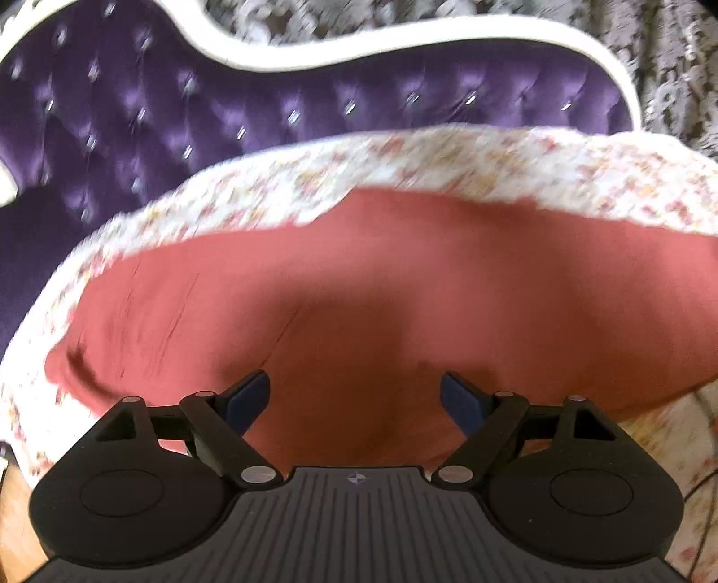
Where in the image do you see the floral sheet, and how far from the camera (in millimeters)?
(404, 166), 379 millimeters

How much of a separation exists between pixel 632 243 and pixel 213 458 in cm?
35.2

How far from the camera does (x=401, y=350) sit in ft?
0.651

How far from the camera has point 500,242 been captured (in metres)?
0.251

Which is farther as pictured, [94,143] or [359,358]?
[94,143]

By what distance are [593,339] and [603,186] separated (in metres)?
0.251

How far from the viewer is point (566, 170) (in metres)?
0.340

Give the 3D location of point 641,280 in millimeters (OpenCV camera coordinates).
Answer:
(242, -16, 205)

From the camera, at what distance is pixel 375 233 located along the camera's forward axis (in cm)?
26.9

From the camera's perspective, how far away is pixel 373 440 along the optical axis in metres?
0.166

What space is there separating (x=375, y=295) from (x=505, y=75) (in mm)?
458

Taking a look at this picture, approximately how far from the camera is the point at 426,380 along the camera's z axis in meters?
0.184

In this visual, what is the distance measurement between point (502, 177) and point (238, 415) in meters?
0.359

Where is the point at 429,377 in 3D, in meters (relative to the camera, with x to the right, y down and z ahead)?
(0.042, 0.045, 0.185)

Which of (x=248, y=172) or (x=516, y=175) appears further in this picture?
(x=248, y=172)

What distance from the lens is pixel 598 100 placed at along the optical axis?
0.401m

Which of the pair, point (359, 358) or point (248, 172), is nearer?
point (359, 358)

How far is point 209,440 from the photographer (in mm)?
70
